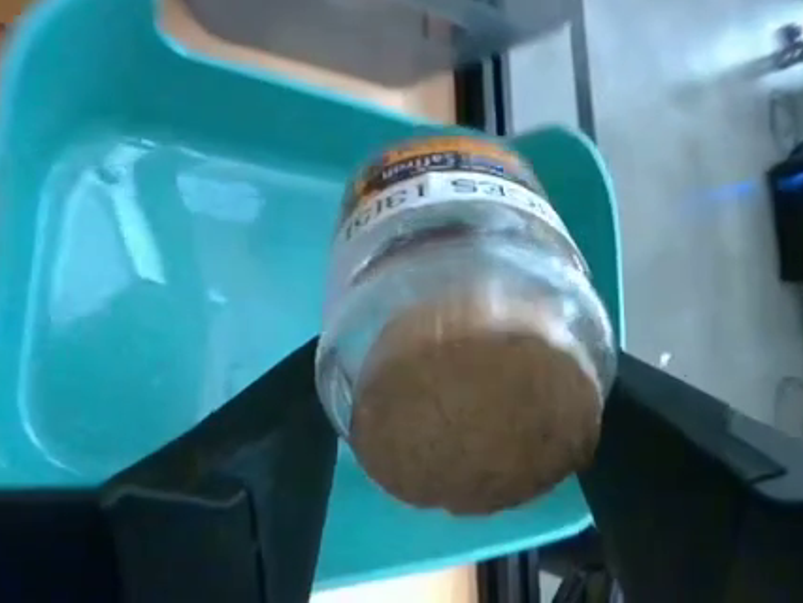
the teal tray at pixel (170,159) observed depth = 22.6 centimeters.
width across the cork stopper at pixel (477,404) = 2.9 centimeters.
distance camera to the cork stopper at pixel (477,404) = 7.1 centimeters.
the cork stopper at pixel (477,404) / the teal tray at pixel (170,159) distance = 18.7 centimeters.
